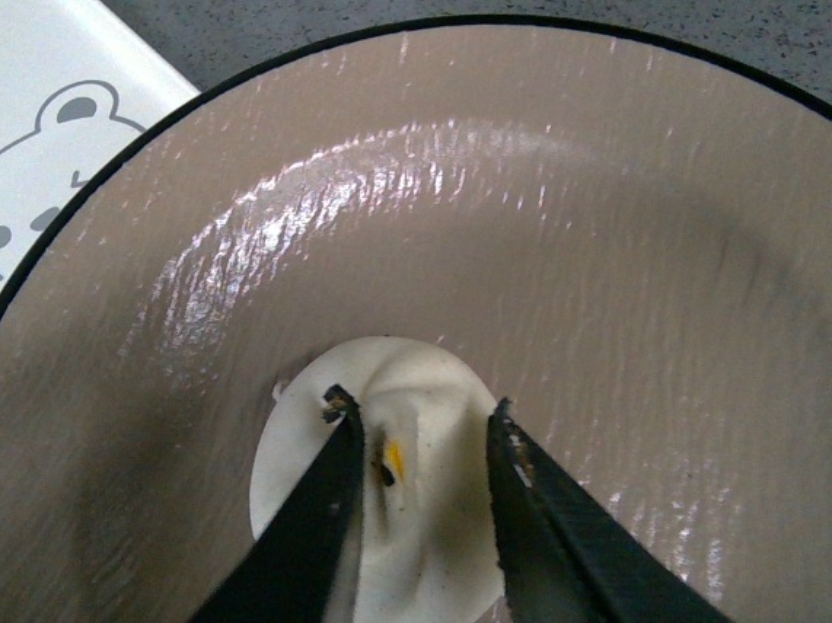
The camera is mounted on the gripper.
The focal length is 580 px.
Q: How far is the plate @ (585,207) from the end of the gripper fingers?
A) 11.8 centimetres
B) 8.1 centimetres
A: B
